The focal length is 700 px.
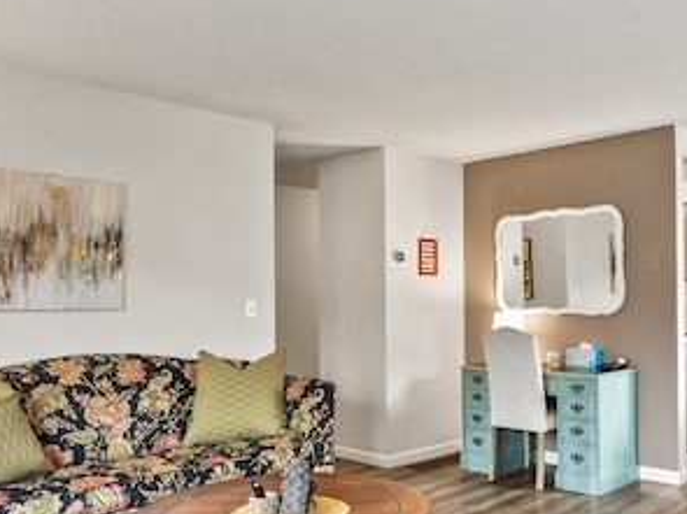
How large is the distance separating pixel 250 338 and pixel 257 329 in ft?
0.25

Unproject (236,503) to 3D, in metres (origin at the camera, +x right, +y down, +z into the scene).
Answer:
(-0.36, 0.85, 2.41)

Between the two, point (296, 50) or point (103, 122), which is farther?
point (103, 122)

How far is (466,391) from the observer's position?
4.82 metres

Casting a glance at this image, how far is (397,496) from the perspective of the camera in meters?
2.45

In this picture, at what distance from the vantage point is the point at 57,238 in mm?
3786

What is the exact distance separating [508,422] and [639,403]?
91 cm

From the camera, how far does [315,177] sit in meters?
6.65

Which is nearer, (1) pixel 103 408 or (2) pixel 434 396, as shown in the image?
(1) pixel 103 408

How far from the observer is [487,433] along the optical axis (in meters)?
4.66

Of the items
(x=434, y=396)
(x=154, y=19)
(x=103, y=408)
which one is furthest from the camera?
(x=434, y=396)

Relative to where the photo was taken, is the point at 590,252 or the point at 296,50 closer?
the point at 296,50

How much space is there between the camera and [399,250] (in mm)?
5281

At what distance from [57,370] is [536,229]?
3400 mm

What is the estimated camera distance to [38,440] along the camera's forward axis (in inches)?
128

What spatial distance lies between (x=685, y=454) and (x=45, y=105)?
4289mm

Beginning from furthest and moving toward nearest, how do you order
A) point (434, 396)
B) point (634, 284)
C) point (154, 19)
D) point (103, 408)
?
point (434, 396), point (634, 284), point (103, 408), point (154, 19)

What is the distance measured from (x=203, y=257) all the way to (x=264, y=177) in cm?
67

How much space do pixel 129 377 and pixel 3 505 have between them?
1049 millimetres

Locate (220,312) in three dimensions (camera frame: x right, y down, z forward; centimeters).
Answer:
(-72, 35, 437)

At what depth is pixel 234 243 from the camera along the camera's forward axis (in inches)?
176

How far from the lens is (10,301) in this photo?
363 cm

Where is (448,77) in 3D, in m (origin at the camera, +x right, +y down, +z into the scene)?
(0.54, -0.89, 3.56)
